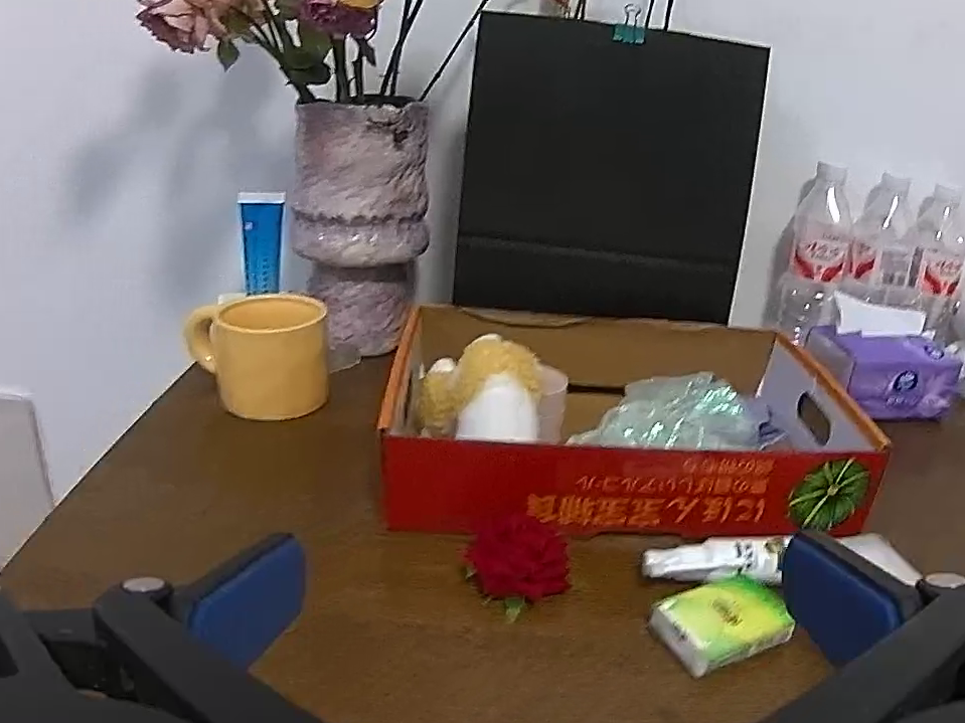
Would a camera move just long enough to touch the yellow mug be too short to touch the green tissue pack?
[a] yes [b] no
[b]
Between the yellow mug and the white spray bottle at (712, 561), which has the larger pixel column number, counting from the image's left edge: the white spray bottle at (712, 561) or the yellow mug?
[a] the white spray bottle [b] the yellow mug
[a]
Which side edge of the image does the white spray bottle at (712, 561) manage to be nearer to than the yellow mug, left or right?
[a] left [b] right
[b]
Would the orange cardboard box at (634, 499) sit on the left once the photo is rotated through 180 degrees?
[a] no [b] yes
[b]
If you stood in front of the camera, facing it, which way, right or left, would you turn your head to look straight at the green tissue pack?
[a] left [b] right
[a]
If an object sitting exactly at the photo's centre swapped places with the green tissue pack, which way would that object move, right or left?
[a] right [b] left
[a]
